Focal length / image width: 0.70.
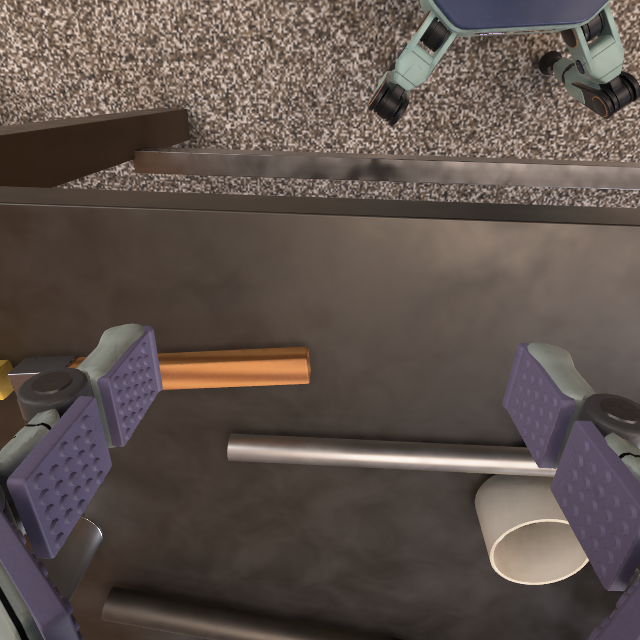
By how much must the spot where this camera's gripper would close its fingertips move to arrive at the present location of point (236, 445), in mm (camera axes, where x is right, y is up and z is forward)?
(-82, -104, 288)

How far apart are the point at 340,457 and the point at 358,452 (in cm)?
1.7

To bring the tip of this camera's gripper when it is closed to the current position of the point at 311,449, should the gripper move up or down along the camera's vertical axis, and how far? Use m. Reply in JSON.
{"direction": "down", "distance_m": 0.107}

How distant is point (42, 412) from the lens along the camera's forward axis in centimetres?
10.0

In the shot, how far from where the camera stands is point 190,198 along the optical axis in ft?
1.251

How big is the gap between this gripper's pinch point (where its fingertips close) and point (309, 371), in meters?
0.260

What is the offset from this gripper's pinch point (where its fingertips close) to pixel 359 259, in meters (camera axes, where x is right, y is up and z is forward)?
(0.027, 0.061, 0.222)

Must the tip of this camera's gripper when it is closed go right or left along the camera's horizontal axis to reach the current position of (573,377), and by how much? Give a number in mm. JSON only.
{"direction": "right", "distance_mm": 61}

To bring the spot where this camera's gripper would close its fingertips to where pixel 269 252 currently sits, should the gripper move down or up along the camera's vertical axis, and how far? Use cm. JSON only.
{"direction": "up", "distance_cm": 6.7}

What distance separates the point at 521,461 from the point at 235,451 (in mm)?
265

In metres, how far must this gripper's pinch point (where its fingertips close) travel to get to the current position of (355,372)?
0.274

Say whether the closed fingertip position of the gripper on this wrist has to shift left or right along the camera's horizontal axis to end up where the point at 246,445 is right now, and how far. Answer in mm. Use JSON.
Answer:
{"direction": "left", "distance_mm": 73}

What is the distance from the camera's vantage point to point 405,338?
392 mm

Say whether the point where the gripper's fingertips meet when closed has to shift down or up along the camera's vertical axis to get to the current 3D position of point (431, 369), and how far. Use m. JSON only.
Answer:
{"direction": "down", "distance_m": 0.031}

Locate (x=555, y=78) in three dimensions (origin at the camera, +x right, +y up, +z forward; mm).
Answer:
(535, 549, 1038)

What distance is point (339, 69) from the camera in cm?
104.7

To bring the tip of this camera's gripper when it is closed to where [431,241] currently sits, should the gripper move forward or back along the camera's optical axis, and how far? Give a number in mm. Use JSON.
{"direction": "forward", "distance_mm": 213}

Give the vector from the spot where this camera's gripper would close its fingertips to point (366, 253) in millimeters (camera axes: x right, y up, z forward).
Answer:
(33, 66, 220)

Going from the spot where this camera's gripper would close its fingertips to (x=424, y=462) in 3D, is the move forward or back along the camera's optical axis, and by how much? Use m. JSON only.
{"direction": "forward", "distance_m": 0.283}
